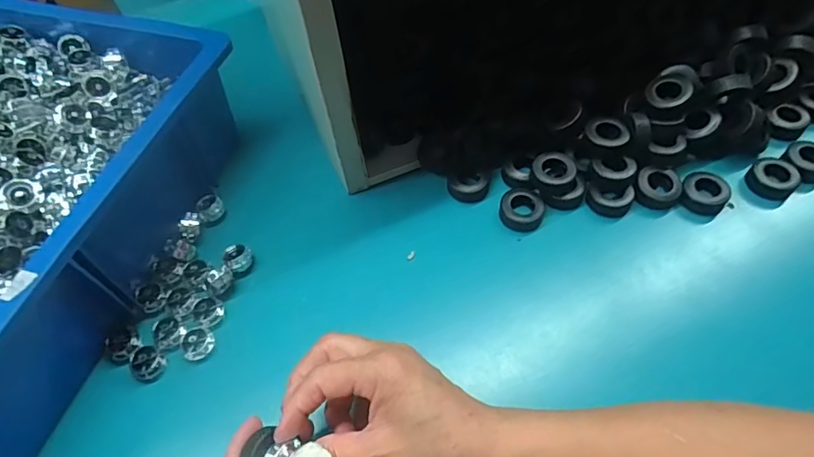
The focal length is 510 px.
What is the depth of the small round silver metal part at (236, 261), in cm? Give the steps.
Edge pixels: (222, 259), (254, 259)
Physical size: about 2.7 cm
Size in the image = 254 - 222 = 32 px
Distance from the camera = focal length * physical size / size in the image = 510 * 2.7 / 32 = 43.0 cm
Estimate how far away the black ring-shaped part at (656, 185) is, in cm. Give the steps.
Edge pixels: (635, 187), (682, 187)
Physical size: about 4.1 cm
Size in the image = 682 - 635 = 47 px
Distance from the camera = focal length * physical size / size in the image = 510 * 4.1 / 47 = 44.5 cm
